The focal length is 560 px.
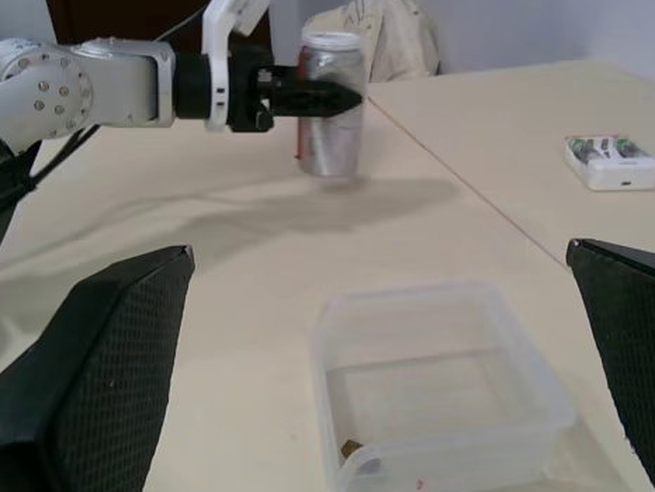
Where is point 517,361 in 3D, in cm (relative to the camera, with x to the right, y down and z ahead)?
(10.0, 6.1, 29.3)

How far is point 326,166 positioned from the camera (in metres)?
0.460

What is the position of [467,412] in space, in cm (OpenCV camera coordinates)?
(7.3, 8.7, 29.3)

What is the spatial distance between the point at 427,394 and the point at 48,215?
358mm

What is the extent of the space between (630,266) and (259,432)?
0.797ft

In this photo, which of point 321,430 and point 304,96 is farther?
point 304,96

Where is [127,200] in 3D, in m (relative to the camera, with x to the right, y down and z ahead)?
(-0.179, -0.041, 0.499)

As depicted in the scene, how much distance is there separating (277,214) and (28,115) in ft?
0.665

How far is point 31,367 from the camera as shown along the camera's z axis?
62mm

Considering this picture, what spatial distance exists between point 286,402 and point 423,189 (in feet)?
0.880

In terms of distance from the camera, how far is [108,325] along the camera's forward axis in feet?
0.226

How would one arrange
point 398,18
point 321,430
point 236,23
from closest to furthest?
point 321,430 < point 236,23 < point 398,18

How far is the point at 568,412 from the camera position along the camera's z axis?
241mm

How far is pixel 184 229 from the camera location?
45.6cm

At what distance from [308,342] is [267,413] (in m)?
0.057

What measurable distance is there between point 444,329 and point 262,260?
5.83 inches

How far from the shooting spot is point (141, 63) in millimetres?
367

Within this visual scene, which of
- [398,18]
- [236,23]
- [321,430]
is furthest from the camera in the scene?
[398,18]

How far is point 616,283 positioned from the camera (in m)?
0.086

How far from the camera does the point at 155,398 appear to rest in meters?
0.082

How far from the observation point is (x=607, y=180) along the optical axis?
1.607 ft

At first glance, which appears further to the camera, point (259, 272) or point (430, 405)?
point (259, 272)

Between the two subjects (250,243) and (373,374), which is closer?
(373,374)
